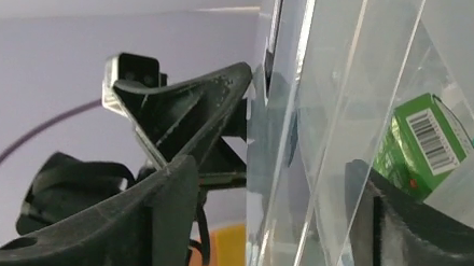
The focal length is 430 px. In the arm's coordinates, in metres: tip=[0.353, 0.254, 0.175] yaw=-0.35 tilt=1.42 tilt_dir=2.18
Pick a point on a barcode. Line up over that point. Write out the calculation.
Barcode: pixel (424, 142)
Spot straight below the gripper: (384, 156)
Error right in the image ≈ 0.012 m
Error up in the image ≈ 0.010 m
Image right, in the arm's axes = (cos(yaw), sin(yaw)) = (cos(-0.35), sin(-0.35)) = (0.939, -0.343)
Image up, in the arm's axes = (-sin(yaw), cos(yaw)) = (0.343, 0.939)
Move = error right * image right + error up * image up = 0.012 * (0.939, -0.343) + 0.010 * (0.343, 0.939) = (0.015, 0.005) m
New position = tip + move = (0.353, 0.254) + (0.015, 0.005) = (0.368, 0.259) m
Distance to move = sqrt(0.015^2 + 0.005^2) = 0.016 m
Lined up before moving (within 0.02 m)? 0.016 < 0.02, so yes
